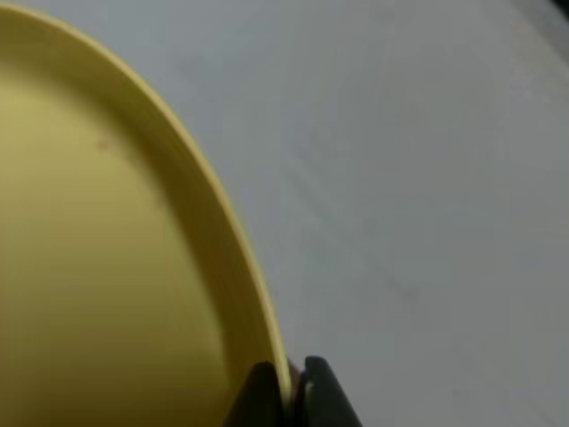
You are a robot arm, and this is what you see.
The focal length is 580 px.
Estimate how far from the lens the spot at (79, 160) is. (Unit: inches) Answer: 5 in.
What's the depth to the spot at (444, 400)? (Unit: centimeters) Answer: 55 cm.
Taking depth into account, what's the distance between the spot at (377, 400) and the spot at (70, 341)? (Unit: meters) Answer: 0.48 m.
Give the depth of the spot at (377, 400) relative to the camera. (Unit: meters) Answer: 0.56 m.
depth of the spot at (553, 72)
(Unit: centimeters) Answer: 41 cm.
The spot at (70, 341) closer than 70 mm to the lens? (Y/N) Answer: N.
